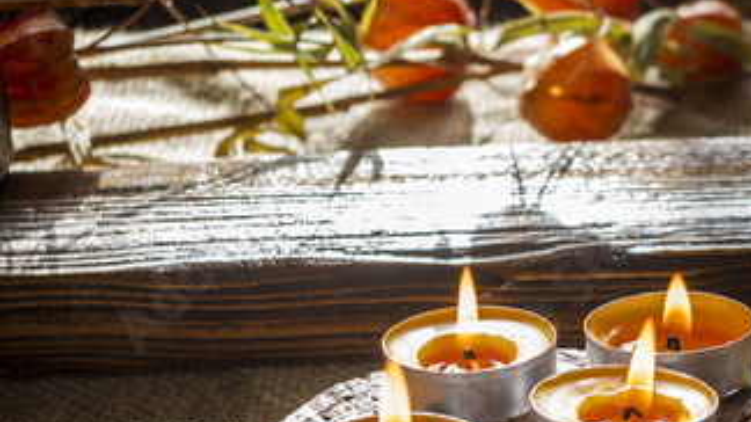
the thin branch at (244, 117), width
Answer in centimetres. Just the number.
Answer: 0.3
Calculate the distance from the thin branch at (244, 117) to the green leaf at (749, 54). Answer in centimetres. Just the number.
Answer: 15.9
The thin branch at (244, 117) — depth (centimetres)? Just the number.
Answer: 57.2
